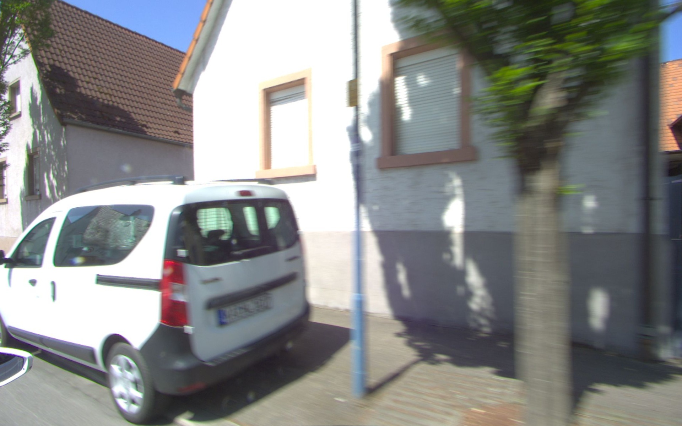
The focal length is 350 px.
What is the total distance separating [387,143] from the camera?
187 inches

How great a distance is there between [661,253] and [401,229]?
2.63 metres

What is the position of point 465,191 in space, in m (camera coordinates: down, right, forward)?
(-0.33, 1.52, 4.28)

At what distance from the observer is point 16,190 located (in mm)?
12364

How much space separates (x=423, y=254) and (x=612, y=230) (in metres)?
1.97

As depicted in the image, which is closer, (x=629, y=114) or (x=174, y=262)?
(x=174, y=262)

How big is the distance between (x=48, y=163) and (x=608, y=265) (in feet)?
45.8

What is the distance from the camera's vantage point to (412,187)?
4.61 m

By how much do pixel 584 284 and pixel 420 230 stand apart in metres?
1.83

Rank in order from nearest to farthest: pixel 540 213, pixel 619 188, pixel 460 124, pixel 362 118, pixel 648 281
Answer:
1. pixel 540 213
2. pixel 362 118
3. pixel 648 281
4. pixel 619 188
5. pixel 460 124

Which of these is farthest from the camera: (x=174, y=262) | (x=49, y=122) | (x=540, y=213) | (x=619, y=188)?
(x=49, y=122)

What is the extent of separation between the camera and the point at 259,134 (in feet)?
19.6

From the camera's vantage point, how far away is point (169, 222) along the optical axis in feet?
8.07

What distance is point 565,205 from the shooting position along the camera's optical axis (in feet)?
6.85

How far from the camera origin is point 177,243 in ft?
7.96

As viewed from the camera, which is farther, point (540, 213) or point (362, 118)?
point (362, 118)

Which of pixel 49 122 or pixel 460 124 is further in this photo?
pixel 49 122

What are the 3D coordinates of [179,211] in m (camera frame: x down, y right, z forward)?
(-0.06, -1.15, 2.49)

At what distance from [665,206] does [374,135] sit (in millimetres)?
3194

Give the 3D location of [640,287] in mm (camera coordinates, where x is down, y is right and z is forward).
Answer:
(628, 2888, 3362)

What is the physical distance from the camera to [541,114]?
6.64 ft

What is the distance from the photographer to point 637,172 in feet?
11.2

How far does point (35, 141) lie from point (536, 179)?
1463 centimetres
